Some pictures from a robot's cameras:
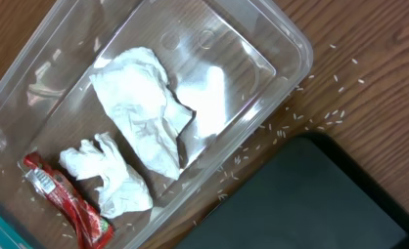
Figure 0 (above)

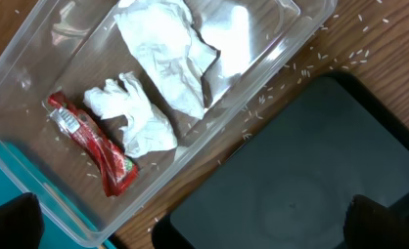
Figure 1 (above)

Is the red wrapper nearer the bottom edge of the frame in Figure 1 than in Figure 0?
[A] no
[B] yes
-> [A] no
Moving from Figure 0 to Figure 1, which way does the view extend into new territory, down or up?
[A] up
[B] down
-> [B] down
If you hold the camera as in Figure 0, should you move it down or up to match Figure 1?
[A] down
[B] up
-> [A] down
